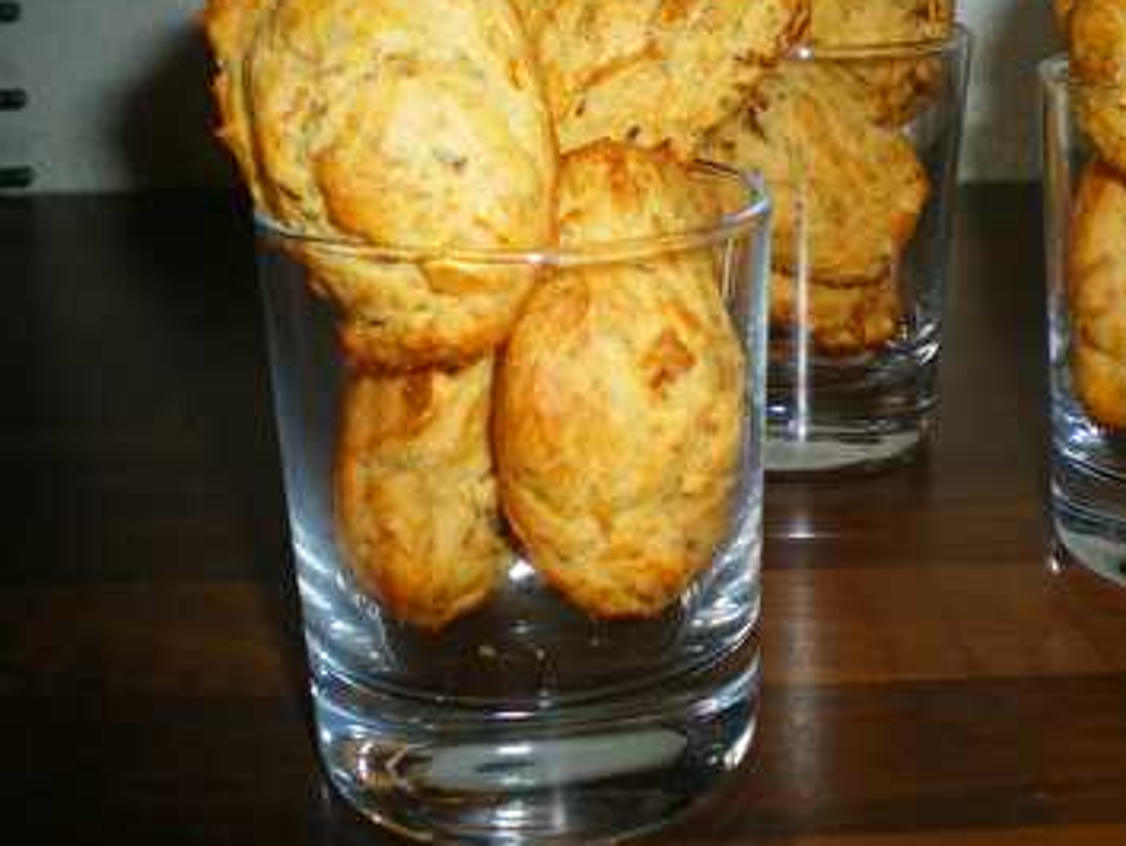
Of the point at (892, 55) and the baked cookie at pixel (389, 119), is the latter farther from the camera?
No.
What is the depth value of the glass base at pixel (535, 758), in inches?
14.5 in.
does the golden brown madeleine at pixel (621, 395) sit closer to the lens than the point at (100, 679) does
Yes.
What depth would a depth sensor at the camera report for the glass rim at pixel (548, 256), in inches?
13.5 in.
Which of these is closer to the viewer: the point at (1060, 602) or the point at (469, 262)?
The point at (469, 262).
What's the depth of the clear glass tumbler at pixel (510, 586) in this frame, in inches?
14.6 in.
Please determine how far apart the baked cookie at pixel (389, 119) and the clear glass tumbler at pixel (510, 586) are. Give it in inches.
2.9 in.
